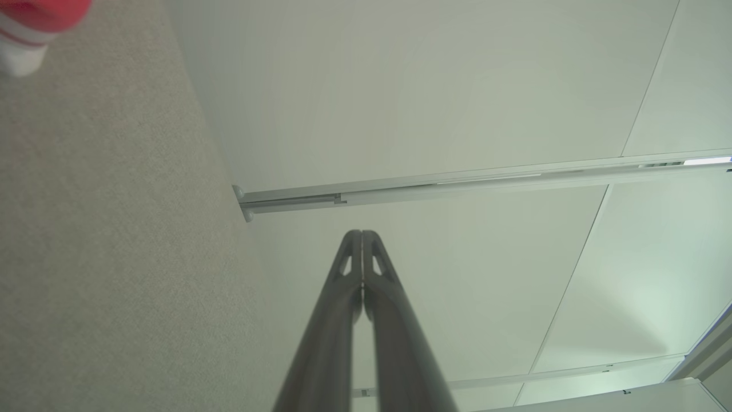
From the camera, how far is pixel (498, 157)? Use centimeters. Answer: about 69.6 centimeters
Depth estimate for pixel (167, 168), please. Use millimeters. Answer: about 240 millimeters
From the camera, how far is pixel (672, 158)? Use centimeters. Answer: about 69.7 centimeters
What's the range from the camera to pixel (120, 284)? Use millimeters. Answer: about 175 millimeters
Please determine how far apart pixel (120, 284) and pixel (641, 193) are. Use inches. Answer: about 43.0 inches
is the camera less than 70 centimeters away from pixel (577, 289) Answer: no
